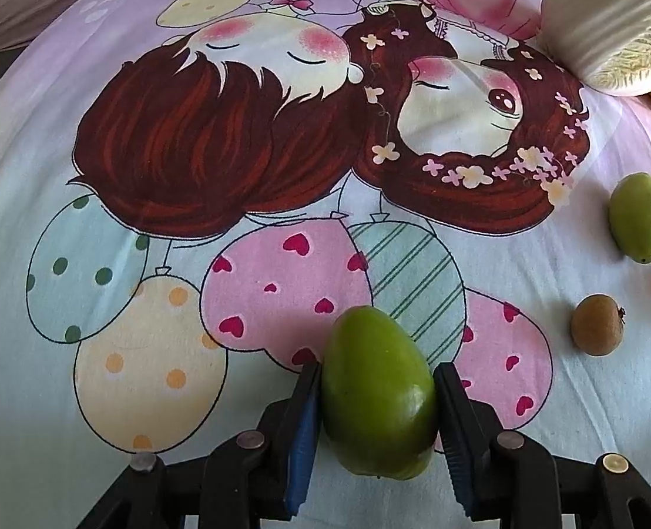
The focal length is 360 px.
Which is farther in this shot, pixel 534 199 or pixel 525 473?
pixel 534 199

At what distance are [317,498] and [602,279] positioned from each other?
161 mm

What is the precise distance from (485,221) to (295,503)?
132mm

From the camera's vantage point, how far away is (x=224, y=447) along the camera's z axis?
0.238ft

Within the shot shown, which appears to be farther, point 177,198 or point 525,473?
point 177,198

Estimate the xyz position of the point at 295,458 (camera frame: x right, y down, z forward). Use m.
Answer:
(-0.008, 0.042, 0.071)

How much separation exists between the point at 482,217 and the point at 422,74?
9.2cm

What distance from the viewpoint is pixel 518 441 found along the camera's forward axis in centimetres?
6.6

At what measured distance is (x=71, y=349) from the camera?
0.11m

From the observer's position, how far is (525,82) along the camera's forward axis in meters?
0.18

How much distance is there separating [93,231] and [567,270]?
208 mm

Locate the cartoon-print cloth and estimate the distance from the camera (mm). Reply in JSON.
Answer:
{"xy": [143, 241], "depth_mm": 128}

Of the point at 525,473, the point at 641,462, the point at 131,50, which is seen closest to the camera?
the point at 525,473

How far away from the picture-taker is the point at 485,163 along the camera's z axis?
0.16 meters

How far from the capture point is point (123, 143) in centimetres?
14.1

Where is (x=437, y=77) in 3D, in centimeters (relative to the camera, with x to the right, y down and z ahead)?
(5.9, -10.6, 17.6)

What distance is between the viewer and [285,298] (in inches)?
5.06

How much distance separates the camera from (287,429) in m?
0.08

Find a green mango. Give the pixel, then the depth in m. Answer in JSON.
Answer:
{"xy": [378, 400], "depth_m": 0.090}
